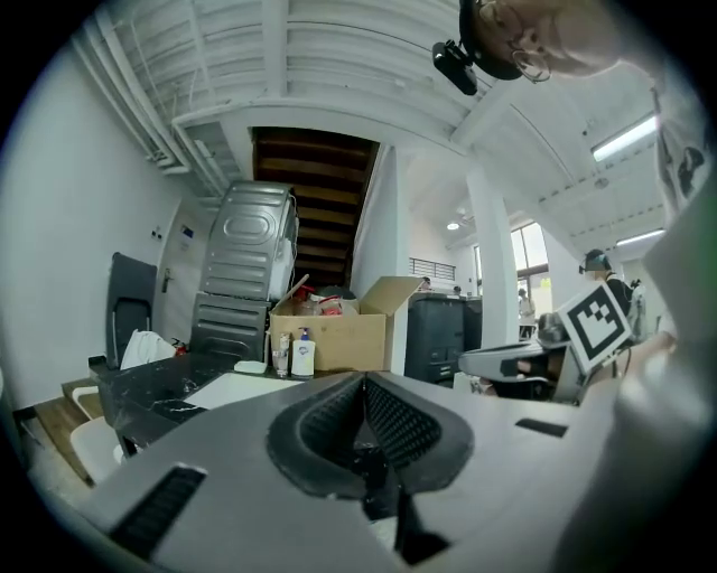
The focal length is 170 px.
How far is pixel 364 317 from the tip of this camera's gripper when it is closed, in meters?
0.642

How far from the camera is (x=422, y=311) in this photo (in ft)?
3.992

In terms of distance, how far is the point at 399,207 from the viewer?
3.826 feet

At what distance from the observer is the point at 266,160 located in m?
1.426

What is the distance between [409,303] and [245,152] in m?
2.207

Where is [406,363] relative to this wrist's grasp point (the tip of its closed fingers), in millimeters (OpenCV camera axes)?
(356, 546, 1117)

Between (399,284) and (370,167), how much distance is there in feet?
4.545

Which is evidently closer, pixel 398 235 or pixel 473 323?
pixel 398 235

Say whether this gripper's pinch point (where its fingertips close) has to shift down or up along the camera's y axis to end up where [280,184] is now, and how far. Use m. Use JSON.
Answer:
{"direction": "up", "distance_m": 0.786}

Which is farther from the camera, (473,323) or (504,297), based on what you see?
(473,323)

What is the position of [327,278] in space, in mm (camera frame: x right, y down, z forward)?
(-527, -141, 2766)

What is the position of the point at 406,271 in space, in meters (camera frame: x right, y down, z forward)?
(0.312, -0.102, 1.103)

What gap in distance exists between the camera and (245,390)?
0.431 metres

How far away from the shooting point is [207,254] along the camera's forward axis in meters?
0.854

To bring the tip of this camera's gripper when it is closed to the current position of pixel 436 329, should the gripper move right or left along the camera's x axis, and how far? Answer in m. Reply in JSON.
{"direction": "right", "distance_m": 0.575}

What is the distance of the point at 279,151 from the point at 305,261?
1520mm

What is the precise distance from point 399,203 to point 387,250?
371mm

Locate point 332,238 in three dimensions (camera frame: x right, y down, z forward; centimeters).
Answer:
(-36.4, -63.7, 218.6)

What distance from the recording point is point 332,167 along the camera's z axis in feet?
5.186

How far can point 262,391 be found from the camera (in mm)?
454

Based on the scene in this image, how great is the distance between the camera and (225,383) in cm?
43.7

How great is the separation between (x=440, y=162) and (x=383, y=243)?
1.062 m

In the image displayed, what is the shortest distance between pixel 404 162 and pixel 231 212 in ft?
4.678

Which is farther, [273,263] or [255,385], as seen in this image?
[273,263]

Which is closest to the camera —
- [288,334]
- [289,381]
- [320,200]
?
[289,381]

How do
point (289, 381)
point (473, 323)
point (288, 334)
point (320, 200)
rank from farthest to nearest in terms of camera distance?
point (320, 200) > point (473, 323) > point (288, 334) > point (289, 381)

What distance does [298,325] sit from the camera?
2.296ft
